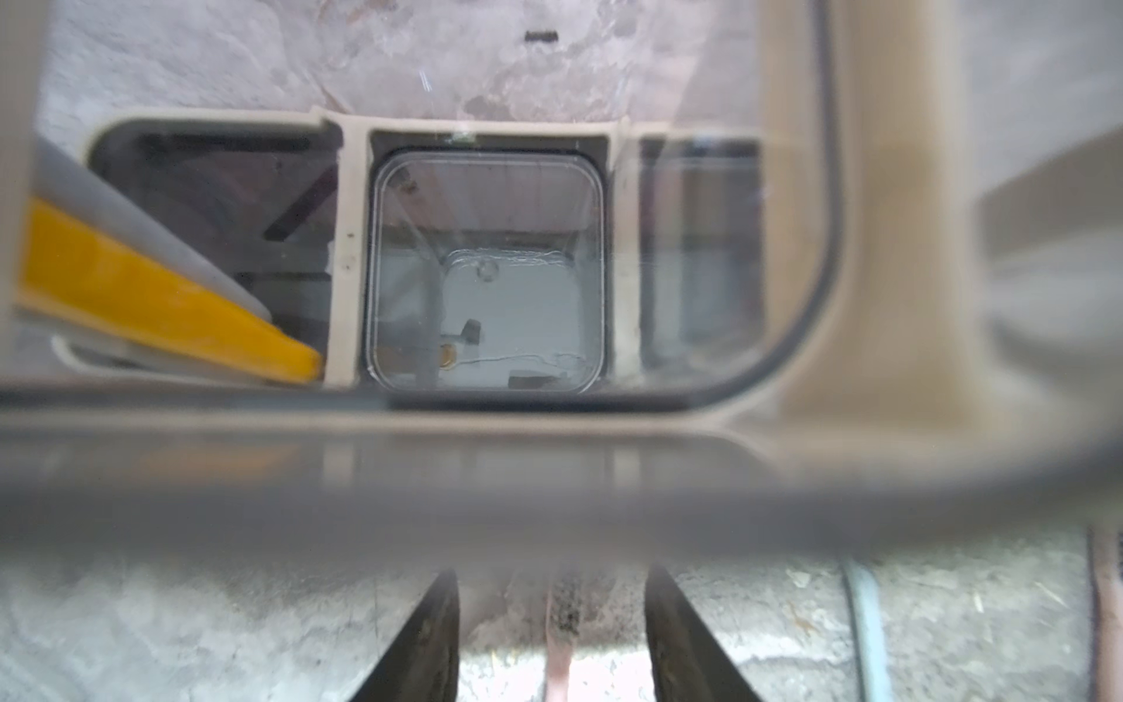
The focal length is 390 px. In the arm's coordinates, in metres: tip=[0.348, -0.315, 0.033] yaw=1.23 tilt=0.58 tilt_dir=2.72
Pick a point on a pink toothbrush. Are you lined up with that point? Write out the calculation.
Pink toothbrush: at (557, 659)
Where the gripper would land: (548, 550)
Error right in the picture ≈ 0.002 m
Error up in the picture ≈ -0.028 m
Picture right, in the arm's axes = (cos(yaw), sin(yaw)) = (cos(1.23), sin(1.23)) = (0.334, 0.942)
Picture up, in the arm's axes = (-sin(yaw), cos(yaw)) = (-0.942, 0.334)
Move = error right × picture right + error up × picture up = 0.002 × (0.334, 0.942) + (-0.028) × (-0.942, 0.334) = (0.027, -0.007) m
New position = tip + move = (0.348, -0.315) + (0.027, -0.007) = (0.375, -0.322) m
Length of the move = √(0.027² + (-0.007)²) = 0.028 m
Lined up (within 0.02 m)? 0.028 ≥ 0.02, so no
